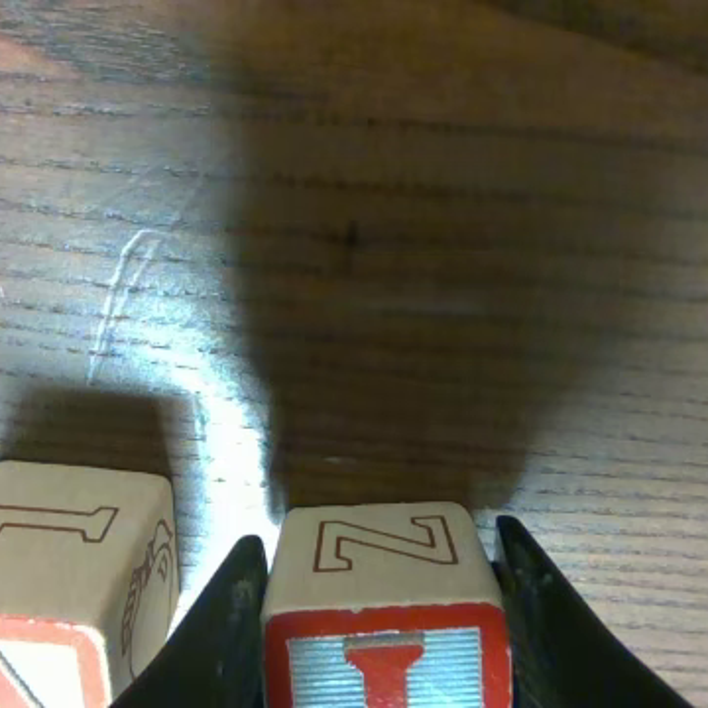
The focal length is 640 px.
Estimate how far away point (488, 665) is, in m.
0.077
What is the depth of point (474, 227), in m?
0.083
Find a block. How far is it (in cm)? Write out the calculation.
Position in the image: (382, 602)
Edges: (264, 605), (502, 605)
Apparent span = 502 - 264 = 238 px
Actual span ≈ 2.9 cm
Depth = focal length · actual span / apparent span = 640 · 2.9 / 238 = 7.8 cm
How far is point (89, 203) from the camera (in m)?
0.083
